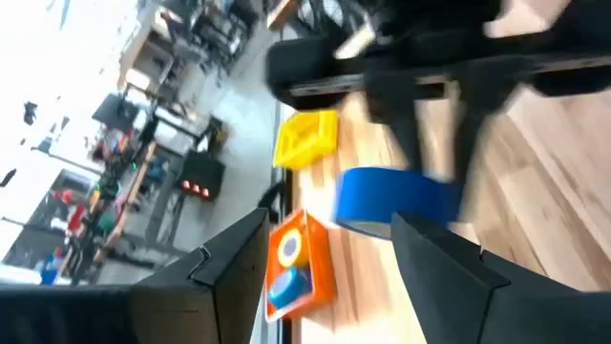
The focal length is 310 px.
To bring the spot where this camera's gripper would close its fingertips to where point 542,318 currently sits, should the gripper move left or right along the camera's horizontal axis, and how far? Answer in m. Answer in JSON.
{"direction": "right", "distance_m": 0.025}

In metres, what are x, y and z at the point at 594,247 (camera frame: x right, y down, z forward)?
(0.240, 0.061, 0.256)

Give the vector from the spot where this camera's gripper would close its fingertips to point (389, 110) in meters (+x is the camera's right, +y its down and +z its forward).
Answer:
(0.033, -0.052, 0.051)

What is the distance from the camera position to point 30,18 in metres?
3.402

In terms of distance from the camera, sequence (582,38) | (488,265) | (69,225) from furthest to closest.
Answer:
(69,225)
(582,38)
(488,265)

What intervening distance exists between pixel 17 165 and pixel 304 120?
394.2cm

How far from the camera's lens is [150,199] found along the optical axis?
3.359 m

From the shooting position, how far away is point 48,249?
10.484 feet

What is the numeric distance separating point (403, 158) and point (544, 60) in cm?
8.1

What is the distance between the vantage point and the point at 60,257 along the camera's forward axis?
3218 millimetres

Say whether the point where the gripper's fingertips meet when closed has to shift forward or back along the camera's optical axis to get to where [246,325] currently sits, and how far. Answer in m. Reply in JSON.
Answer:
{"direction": "back", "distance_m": 0.037}

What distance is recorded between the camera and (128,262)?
329.3cm

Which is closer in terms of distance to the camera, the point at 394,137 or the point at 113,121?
the point at 394,137

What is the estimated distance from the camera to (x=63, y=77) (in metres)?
3.549

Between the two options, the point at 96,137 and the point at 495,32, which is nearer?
the point at 495,32

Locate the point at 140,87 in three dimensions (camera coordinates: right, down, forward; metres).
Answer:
(-2.186, -1.142, 4.020)

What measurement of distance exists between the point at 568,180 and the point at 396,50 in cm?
24.8

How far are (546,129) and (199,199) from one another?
366.3 centimetres

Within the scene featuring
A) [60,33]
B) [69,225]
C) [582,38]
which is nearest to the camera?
[582,38]

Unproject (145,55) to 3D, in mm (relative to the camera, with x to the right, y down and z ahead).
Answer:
(-2191, -1604, 4143)

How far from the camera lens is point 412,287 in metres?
0.090

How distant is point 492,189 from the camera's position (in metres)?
0.342

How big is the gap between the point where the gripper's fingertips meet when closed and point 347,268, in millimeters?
374

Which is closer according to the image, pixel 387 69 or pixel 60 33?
pixel 387 69

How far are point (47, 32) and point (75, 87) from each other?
25.59 inches

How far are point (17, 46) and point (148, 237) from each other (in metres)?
2.554

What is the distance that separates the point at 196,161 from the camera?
3532 millimetres
